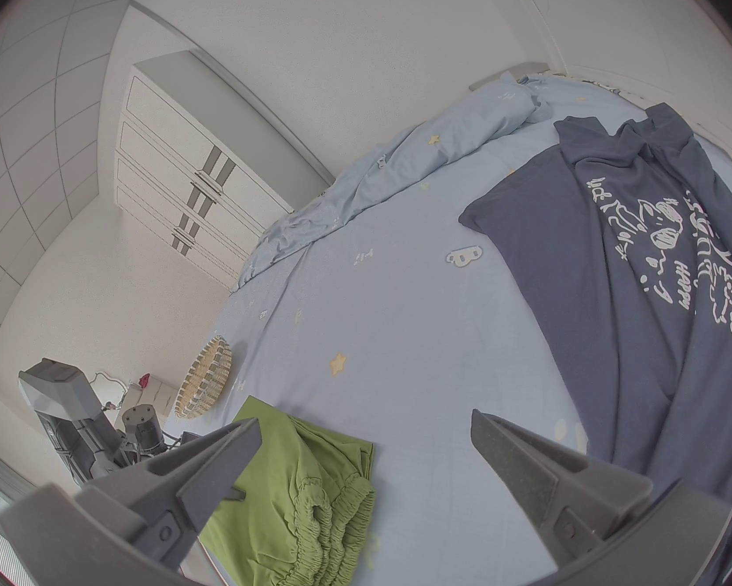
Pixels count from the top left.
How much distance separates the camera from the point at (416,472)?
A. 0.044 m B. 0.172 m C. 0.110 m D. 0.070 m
B. 0.172 m
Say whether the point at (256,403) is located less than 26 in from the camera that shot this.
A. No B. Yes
B. Yes
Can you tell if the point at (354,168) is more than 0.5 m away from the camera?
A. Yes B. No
A. Yes
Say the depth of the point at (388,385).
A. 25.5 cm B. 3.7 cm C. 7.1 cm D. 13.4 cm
A. 25.5 cm
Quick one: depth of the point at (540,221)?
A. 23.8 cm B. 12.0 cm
A. 23.8 cm
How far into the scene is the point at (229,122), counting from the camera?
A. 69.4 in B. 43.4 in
B. 43.4 in
